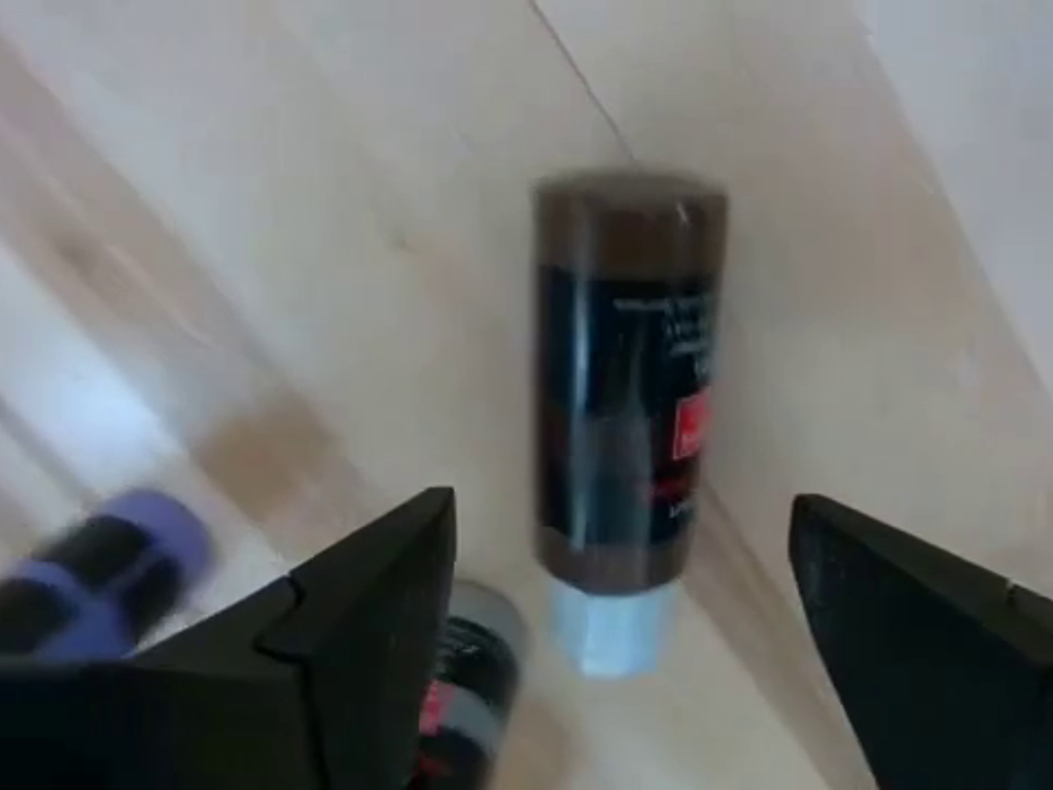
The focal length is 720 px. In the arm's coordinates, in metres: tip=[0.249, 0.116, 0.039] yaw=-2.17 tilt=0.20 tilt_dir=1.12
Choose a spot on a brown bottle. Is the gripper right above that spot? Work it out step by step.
Brown bottle: at (619, 389)
Spot straight below the gripper: (643, 473)
Offset right in the image: about -0.005 m
Offset up in the image: about 0.016 m
Image right, in the arm's axes = (cos(yaw), sin(yaw)) = (cos(-2.17), sin(-2.17)) = (-0.564, -0.826)
Image up, in the arm's axes = (-sin(yaw), cos(yaw)) = (0.826, -0.564)
Move = offset right * image right + offset up * image up = -0.005 * (-0.564, -0.826) + 0.016 * (0.826, -0.564) = (0.016, -0.005) m
New position = tip + move = (0.249, 0.116) + (0.016, -0.005) = (0.265, 0.111) m
Distance to move = sqrt(0.016^2 + (-0.005)^2) = 0.017 m
Lined up (within 0.02 m)? 0.017 < 0.02, so yes
